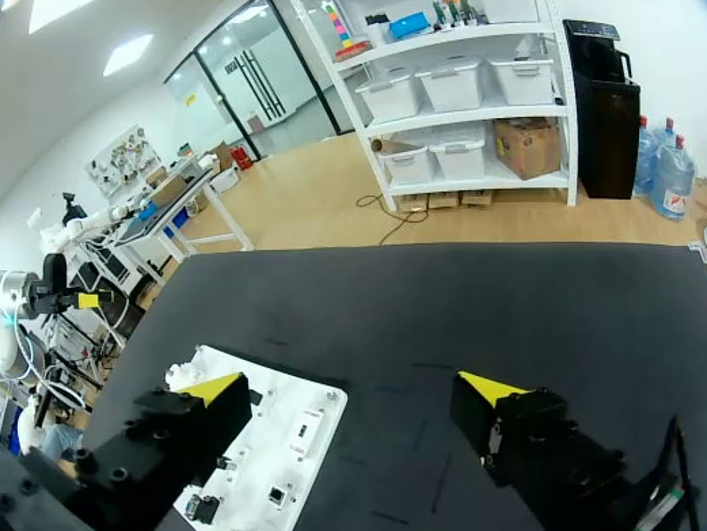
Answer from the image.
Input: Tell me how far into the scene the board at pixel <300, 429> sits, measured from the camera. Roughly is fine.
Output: 10 inches
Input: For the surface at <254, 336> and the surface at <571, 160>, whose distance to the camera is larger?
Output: the surface at <571, 160>
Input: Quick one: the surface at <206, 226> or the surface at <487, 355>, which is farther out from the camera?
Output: the surface at <206, 226>
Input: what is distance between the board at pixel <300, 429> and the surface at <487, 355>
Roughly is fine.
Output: 8 inches
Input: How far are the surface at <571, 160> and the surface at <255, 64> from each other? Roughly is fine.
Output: 131 inches
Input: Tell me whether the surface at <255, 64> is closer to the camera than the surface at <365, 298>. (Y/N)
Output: N
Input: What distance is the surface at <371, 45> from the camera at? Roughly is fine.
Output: 42 inches
